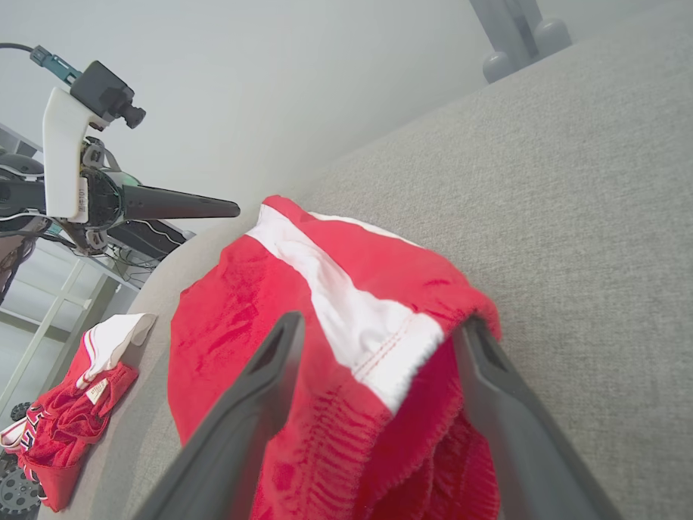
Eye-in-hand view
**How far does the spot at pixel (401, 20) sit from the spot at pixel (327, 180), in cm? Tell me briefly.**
Approximately 28.2 centimetres.

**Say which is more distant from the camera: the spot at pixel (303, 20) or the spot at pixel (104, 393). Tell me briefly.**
The spot at pixel (303, 20), by depth.

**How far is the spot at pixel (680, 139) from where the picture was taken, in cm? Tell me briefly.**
Roughly 15.7 centimetres.

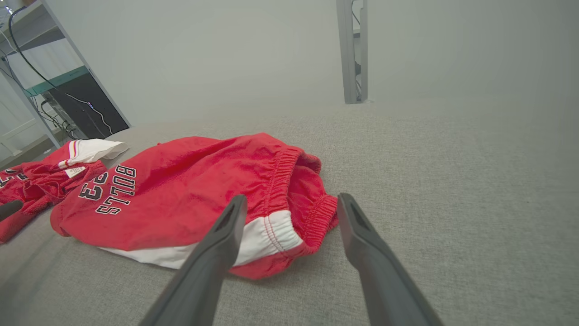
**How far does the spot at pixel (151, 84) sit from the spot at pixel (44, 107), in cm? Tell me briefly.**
Approximately 94.6 centimetres.

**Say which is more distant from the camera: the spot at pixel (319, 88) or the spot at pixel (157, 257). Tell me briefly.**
The spot at pixel (319, 88), by depth.

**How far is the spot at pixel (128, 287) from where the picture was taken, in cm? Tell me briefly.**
Roughly 18.7 centimetres.

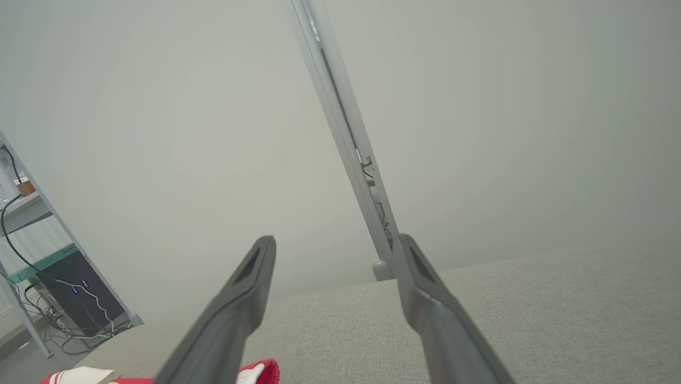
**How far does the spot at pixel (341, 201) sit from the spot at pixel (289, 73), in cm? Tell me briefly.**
Approximately 31.0 centimetres.

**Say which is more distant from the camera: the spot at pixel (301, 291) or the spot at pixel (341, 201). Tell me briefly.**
The spot at pixel (301, 291), by depth.

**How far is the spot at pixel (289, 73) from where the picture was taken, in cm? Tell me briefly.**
Roughly 61.6 centimetres.

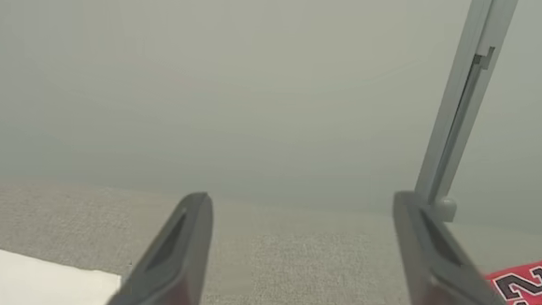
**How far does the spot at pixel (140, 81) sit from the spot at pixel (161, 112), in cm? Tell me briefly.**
Approximately 5.2 centimetres.

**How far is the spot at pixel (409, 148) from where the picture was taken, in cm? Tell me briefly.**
Roughly 71.8 centimetres.

